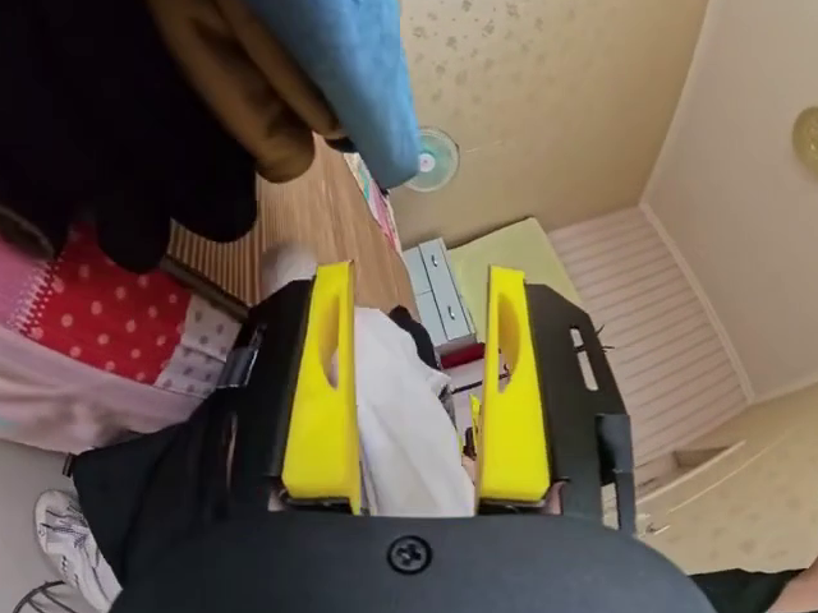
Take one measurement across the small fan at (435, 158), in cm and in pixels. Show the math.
True size ≈ 53.8 cm
Opposite edges: (427, 192), (443, 133)
Size in the image = √((443 - 427)² + (192 - 133)²) = 61 px
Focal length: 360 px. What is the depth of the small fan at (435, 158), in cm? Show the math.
Distance from the camera = focal length × true size / size in the image = 360 × 53.8 / 61 = 317.5 cm
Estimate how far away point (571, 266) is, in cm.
503.5
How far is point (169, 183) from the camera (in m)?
0.228
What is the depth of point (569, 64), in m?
2.941
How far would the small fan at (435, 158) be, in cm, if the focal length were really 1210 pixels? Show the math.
Distance from the camera = focal length × true size / size in the image = 1210 × 53.8 / 61 = 1067.2 cm
